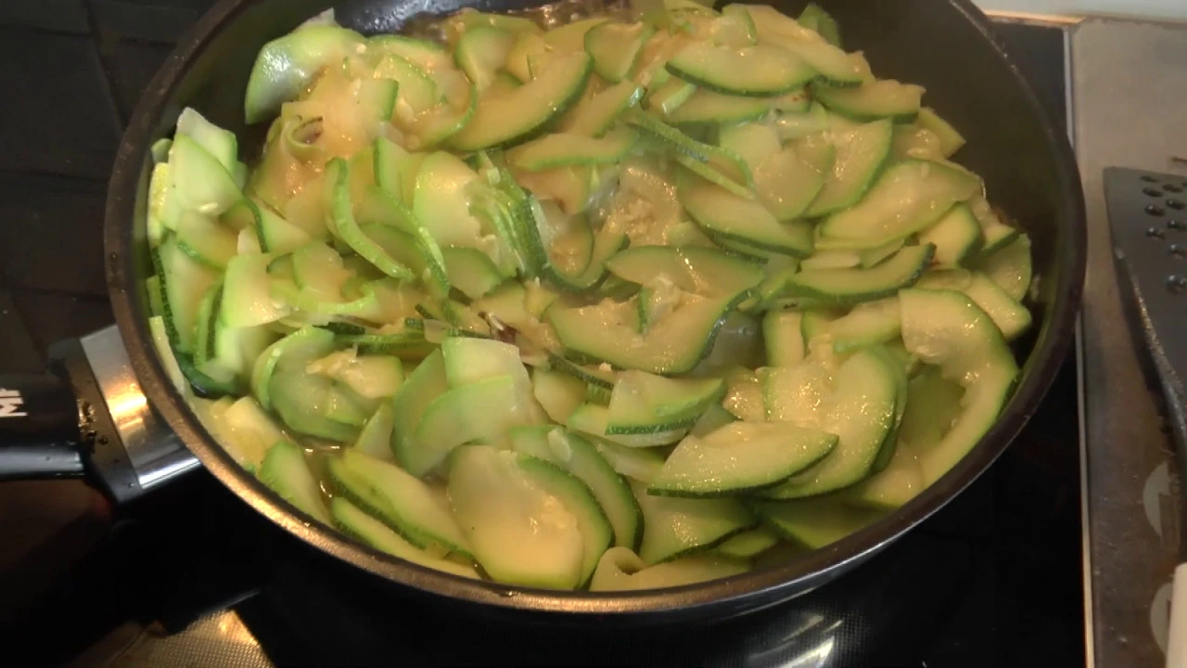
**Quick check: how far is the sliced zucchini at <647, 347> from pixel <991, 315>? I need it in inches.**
Straight line: 4.1 in.

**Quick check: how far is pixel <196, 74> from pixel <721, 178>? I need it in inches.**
Straight line: 6.7 in.

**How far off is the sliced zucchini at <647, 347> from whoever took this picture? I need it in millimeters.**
It's 398 mm away.

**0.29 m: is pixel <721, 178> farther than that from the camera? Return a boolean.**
true

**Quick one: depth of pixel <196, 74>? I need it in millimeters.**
I'd estimate 426 mm.

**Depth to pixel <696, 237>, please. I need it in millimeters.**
Depth: 431 mm.

